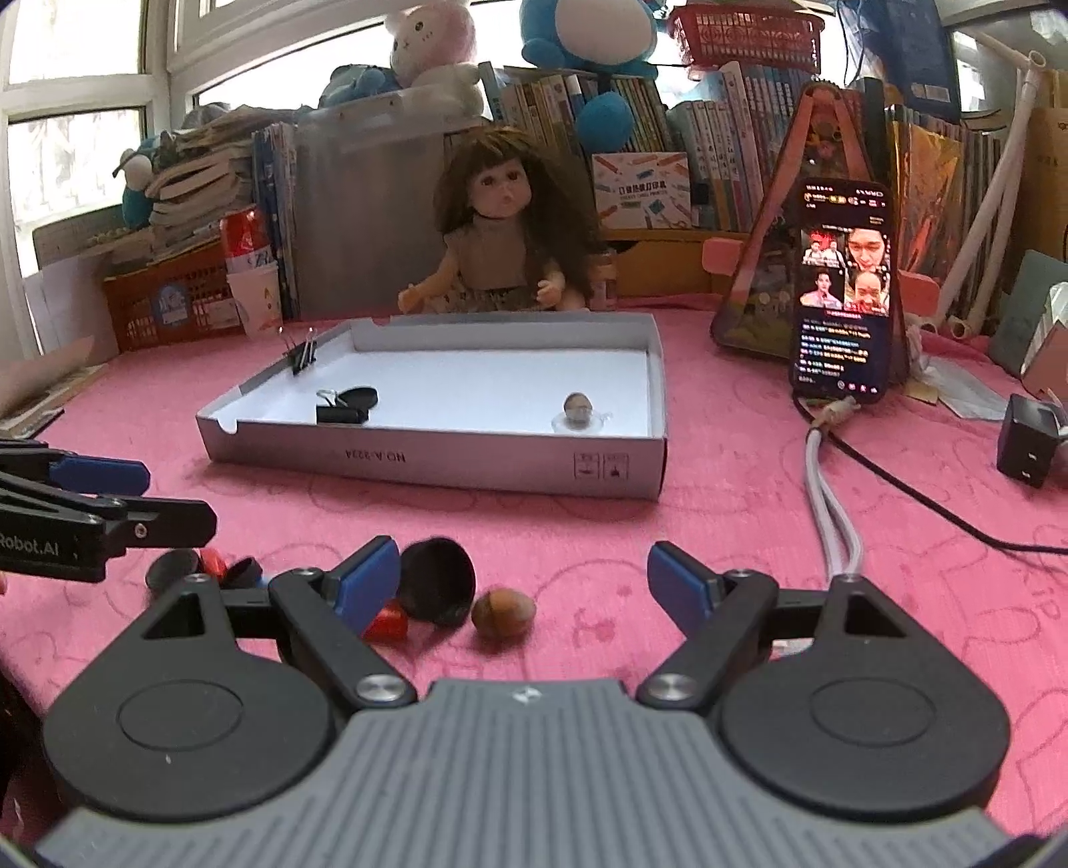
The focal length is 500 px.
If this photo were flipped left-to-right, would the brown nut seen at (504, 611) appear to the left or right of the binder clip? -> left
If a depth map placed the black round cap seen at (438, 581) at the distance where the binder clip really is, would the mapped distance for the black round cap seen at (438, 581) be too low or too high? -> too high
Seen by the camera, which item is not farther left, the brown nut seen at (504, 611) or the binder clip? -> the brown nut
Scanning the photo from top to bottom, do you reach the black round cap seen at (438, 581) before the binder clip? -> no
